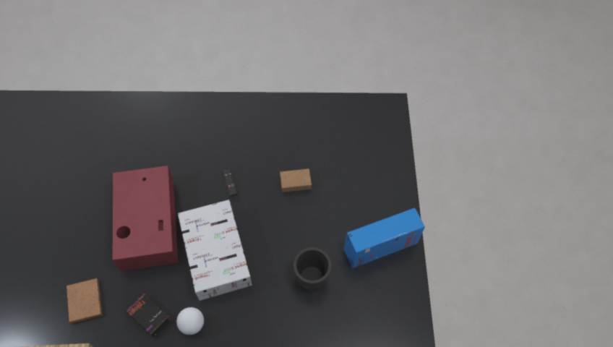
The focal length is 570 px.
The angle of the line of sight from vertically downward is 29°.
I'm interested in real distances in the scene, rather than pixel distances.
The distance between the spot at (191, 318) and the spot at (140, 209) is 7.8 in.
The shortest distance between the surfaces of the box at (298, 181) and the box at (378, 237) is 4.8 in.
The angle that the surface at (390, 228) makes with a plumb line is 90°.
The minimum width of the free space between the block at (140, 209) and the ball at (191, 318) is 3.4 in.
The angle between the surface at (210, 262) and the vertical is 90°.
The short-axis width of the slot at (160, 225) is 0.3 in.
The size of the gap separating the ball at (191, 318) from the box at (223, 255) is 0.7 in.
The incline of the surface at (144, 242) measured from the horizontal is 0°.
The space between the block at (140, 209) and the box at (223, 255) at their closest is 0.4 in.
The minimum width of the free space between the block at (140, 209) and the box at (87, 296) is 1.4 in.
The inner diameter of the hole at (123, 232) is 0.9 in.
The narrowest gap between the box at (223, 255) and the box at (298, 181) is 3.6 in.
